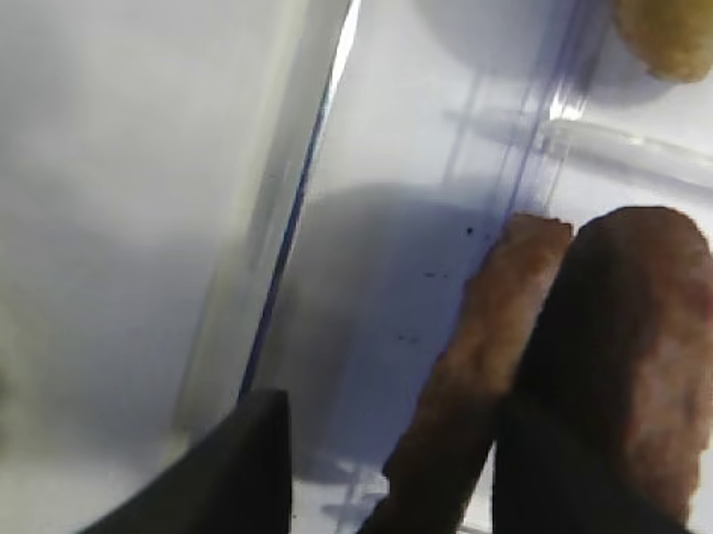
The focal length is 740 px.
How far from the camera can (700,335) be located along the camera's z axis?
4.71 inches

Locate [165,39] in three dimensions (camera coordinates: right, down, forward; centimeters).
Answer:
(-5.1, -6.0, 20.2)

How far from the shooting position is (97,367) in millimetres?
219

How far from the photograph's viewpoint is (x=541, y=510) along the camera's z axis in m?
0.091

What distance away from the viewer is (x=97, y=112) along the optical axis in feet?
0.679

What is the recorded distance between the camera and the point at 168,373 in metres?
0.218

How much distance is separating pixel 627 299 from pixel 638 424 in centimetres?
2.2

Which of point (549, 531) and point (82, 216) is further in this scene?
point (82, 216)

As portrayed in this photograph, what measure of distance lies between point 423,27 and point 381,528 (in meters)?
0.133

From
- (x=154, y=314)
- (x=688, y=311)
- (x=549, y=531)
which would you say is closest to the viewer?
(x=549, y=531)

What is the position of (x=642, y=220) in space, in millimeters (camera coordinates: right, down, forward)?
(52, -8, 132)

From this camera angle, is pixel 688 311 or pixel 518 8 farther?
pixel 518 8

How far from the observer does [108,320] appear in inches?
8.53

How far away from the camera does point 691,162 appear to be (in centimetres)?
19.9

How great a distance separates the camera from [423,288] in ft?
0.689

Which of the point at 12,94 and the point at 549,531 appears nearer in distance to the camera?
the point at 549,531

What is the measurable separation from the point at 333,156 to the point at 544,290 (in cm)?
9.6

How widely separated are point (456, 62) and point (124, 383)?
5.17 inches

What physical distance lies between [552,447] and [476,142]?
0.121 m

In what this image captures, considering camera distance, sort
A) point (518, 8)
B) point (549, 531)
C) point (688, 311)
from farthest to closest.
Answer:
point (518, 8), point (688, 311), point (549, 531)

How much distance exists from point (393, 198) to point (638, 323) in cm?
9.5

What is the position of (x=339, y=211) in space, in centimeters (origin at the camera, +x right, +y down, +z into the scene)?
(-0.5, -1.5, 20.8)

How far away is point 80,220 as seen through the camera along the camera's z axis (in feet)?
0.697
